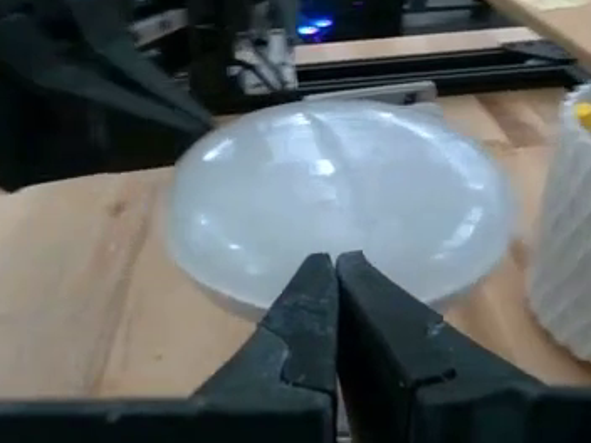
How far from the camera would you say point 62,145 is, in centimetres? A rough figure will do. Number only. Answer: 18
How far is point 559,91 from me, looking through this camera, in centimetres? A rough figure will do. Number only. Answer: 55
How far away from the viewer does point 524,244 sit, in centimetres? A rough figure will do. Number only. Answer: 37
Depth to point 457,10, please. I need it in centimetres. A rough figure will do. Number only. Answer: 300
I'm wondering how far point 62,145 is from point 318,279. I need it in centimetres. A rough figure will do. Number only. Answer: 13
I'm trying to tell which is farther from the camera, point 264,297 or point 554,328. Answer: point 554,328
i need the depth for point 318,279
I need it in centimetres. A rough figure will do. Number only. Answer: 9
